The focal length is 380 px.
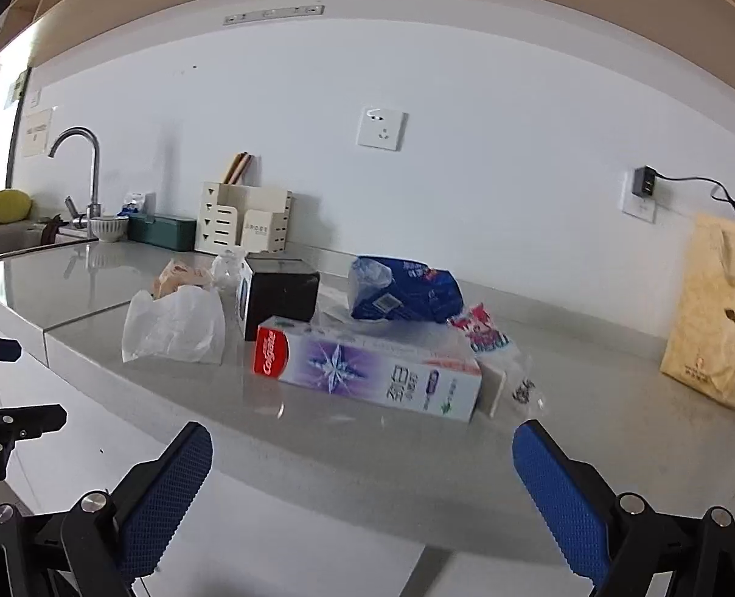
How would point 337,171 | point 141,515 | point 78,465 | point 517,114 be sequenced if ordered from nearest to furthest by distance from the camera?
point 141,515 < point 78,465 < point 517,114 < point 337,171

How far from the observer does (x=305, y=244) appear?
33.23 inches

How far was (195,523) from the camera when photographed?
0.993 ft

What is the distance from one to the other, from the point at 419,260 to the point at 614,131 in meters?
0.54

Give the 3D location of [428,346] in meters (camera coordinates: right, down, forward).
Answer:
(0.068, 0.054, 0.416)

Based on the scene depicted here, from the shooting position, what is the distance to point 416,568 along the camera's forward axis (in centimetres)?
25.0

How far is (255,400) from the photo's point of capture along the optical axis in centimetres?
29.0

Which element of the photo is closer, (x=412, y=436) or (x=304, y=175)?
(x=412, y=436)

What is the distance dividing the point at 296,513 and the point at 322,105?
799 millimetres

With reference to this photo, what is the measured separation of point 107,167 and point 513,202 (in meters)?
1.20

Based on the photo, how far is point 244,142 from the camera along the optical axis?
0.83 m

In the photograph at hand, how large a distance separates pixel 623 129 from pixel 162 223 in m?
1.09

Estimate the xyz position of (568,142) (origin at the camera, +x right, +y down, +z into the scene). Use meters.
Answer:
(0.424, -0.334, 0.660)

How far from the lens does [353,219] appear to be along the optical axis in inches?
31.85

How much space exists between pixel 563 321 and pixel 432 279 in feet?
1.28

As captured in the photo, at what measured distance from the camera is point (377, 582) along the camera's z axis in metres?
0.26

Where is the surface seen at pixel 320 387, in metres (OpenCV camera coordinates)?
(-0.041, 0.080, 0.325)

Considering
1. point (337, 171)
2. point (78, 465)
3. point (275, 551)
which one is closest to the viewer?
point (275, 551)

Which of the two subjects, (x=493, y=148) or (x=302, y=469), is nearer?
(x=302, y=469)

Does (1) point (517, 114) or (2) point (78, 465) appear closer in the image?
(2) point (78, 465)

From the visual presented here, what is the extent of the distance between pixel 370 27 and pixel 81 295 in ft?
2.62

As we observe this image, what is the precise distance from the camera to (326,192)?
81.1 centimetres

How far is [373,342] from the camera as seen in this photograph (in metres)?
0.34
